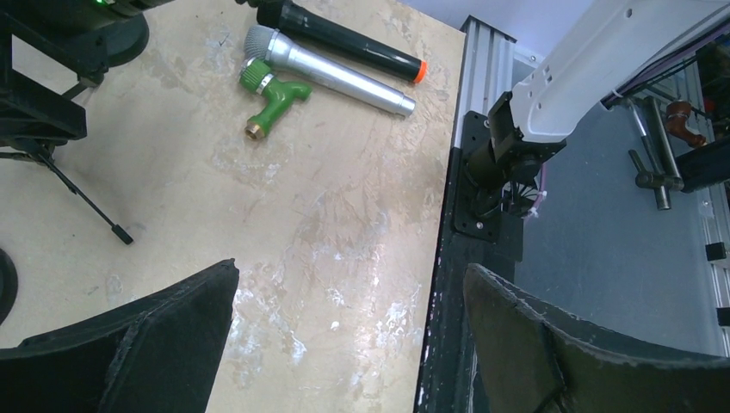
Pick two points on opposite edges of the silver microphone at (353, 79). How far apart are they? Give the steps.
Real size ≈ 23.1 cm
Edges: (246, 37), (414, 103)
Size in pixels = √((414 − 246)² + (103 − 37)²) = 180 px
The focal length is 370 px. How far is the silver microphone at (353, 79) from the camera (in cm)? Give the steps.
Distance from the camera = focal length × real size ÷ size in pixels = 370 × 23.1 ÷ 180 = 47.5 cm
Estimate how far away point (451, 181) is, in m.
0.522
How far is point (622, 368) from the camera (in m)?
0.056
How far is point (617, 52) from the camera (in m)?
0.288
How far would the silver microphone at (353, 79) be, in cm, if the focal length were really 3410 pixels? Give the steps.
Distance from the camera = focal length × real size ÷ size in pixels = 3410 × 23.1 ÷ 180 = 437.6 cm
